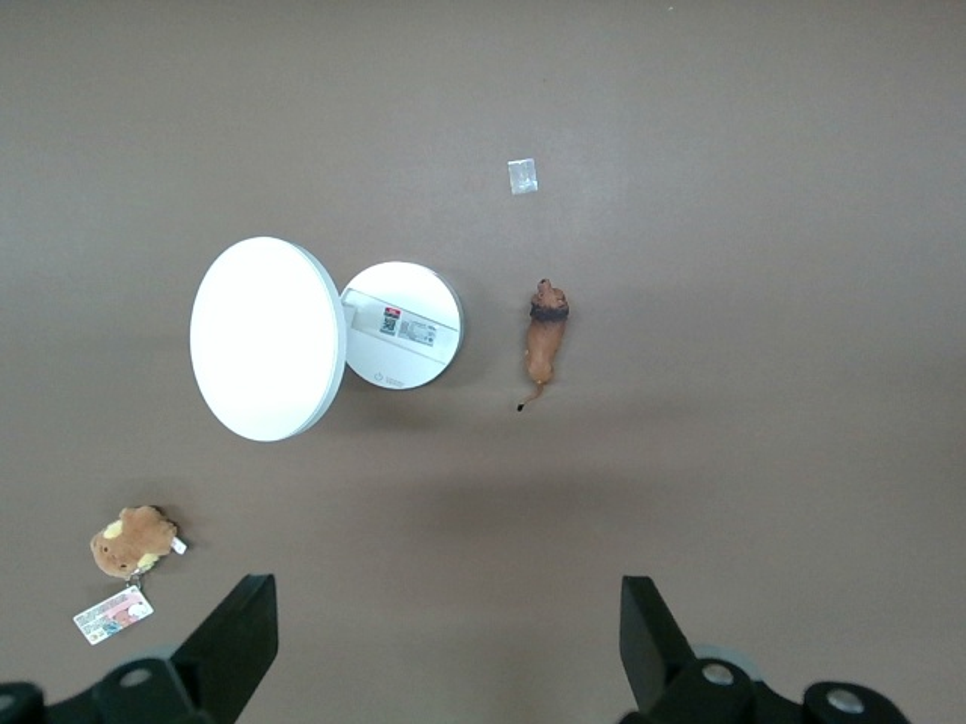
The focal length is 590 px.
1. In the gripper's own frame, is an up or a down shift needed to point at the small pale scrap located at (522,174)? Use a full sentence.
For pointing at the small pale scrap located at (522,174), the required vertical shift in the tool frame is up.
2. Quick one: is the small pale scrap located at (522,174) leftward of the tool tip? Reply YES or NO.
NO
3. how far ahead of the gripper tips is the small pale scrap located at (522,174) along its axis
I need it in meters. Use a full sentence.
In the gripper's forward direction, the gap from the tips to the small pale scrap located at (522,174) measures 0.396 m.
